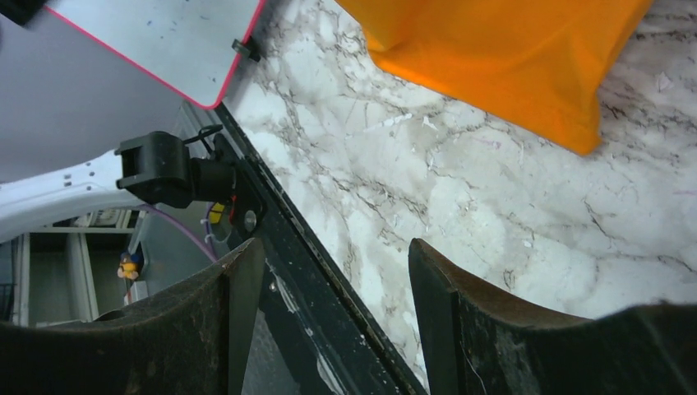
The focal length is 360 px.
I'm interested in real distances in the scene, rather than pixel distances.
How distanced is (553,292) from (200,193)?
1.439 ft

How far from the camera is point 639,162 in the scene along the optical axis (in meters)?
0.211

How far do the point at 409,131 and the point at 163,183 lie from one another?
311mm

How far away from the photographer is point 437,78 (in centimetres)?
30.7

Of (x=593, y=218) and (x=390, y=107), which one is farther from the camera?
(x=390, y=107)

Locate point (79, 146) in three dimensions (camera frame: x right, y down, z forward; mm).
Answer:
(-518, -101, 672)

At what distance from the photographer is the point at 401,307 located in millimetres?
324

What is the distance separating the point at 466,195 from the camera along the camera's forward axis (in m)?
0.287

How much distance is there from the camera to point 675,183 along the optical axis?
0.200 meters

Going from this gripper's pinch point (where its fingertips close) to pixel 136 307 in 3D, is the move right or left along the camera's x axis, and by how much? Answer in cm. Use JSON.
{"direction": "left", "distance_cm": 4.3}

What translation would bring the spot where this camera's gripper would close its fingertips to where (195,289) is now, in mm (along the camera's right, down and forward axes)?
(-35, 4, -59)

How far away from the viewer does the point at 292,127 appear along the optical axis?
45.9 cm

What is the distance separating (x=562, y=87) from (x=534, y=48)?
0.042 m

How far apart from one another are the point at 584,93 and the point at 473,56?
10.3 centimetres

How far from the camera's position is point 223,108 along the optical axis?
0.602 meters

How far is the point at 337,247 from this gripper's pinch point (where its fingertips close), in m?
0.240

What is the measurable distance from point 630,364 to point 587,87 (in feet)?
0.677

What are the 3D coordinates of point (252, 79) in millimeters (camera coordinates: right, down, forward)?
(-148, -182, 537)

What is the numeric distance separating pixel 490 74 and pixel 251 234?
0.367m

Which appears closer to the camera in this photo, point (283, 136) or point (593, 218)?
point (593, 218)

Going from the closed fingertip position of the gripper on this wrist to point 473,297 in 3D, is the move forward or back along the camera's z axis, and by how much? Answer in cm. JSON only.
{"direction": "back", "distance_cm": 6.7}

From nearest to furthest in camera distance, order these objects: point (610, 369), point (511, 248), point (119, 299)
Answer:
point (610, 369), point (511, 248), point (119, 299)

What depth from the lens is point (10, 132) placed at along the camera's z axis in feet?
1.972

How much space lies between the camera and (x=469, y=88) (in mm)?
286

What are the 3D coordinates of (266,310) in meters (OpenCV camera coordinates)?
(-0.110, 0.145, 0.468)

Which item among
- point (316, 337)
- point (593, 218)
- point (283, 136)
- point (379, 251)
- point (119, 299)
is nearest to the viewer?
point (593, 218)
